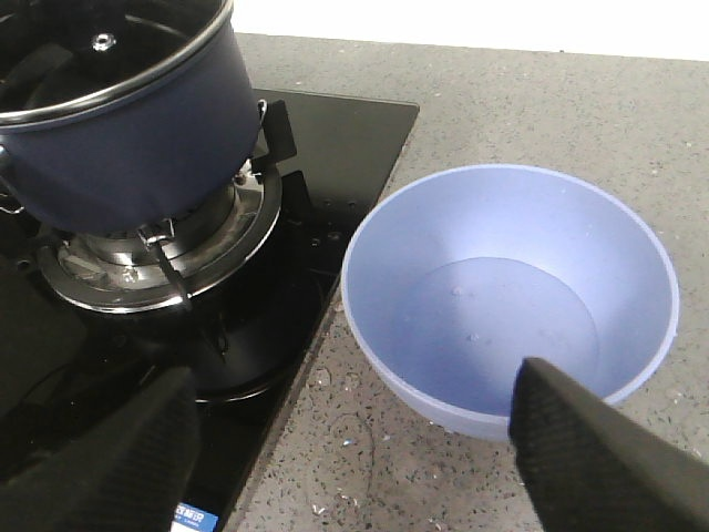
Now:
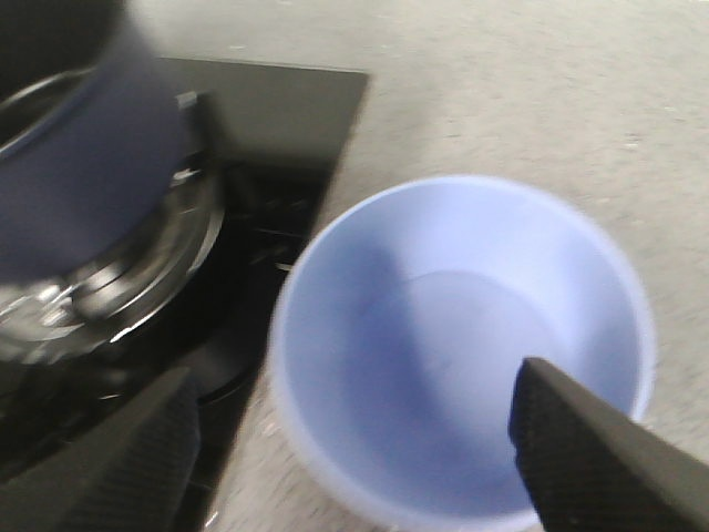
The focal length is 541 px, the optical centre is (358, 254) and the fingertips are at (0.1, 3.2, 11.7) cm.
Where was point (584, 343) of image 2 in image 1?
[612, 321]
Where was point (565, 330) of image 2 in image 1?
[595, 309]
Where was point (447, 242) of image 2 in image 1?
[488, 228]
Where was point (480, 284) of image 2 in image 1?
[517, 267]
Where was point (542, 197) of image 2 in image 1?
[582, 183]
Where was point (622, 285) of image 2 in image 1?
[661, 260]
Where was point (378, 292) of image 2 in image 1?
[424, 270]
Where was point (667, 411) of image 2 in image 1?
[694, 387]
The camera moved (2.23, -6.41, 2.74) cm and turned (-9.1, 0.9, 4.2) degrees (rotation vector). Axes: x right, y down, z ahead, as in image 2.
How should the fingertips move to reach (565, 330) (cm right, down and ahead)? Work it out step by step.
In image 1: (595, 309)
Lens distortion: small
Without the rotation = (595, 309) rotated by (9.1, -0.9, -4.2) degrees = (585, 206)
Shift in y = 206 - 330 = -124 px
Pixels from centre = 206 - 254 = -48 px
Depth = (focal length · move down - pixels from centre · move ahead) / shift = (541 · (-6.41) - (-48) · 2.74) / (-124) = (-3467.81 - (-131.52)) / (-124) = -3336.29 / (-124) = 26.9 cm
Right of the camera = (x - centre x) · depth / focal length = (565 - 358) · 26.9 / 541 = 10.3 cm
Down from the camera = (y - centre y) · depth / focal length = (330 - 254) · 26.9 / 541 = 3.8 cm
From the fingertips = (right, down, depth) - fingertips = (10.3, 3.8, 26.9) - (0.1, 3.2, 11.7) = (10.2, 0.6, 15.2) cm
Between the fingers? no
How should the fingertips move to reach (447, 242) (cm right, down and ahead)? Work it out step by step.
In image 1: (488, 228)
Lens distortion: small
Without the rotation = (488, 228) rotated by (9.1, -0.9, -4.2) degrees = (476, 131)
Shift in y = 131 - 242 = -111 px
Pixels from centre = 131 - 254 = -123 px
Depth = (focal length · move down - pixels from centre · move ahead) / shift = (541 · (-6.41) - (-123) · 2.74) / (-111) = (-3467.81 - (-337.02)) / (-111) = -3130.79 / (-111) = 28.2 cm
Right of the camera = (x - centre x) · depth / focal length = (447 - 358) · 28.2 / 541 = 4.6 cm
Down from the camera = (y - centre y) · depth / focal length = (242 - 254) · 28.2 / 541 = -0.6 cm
From the fingertips = (right, down, depth) - fingertips = (4.6, -0.6, 28.2) - (0.1, 3.2, 11.7) = (4.5, -3.8, 16.5) cm
Between the fingers? no
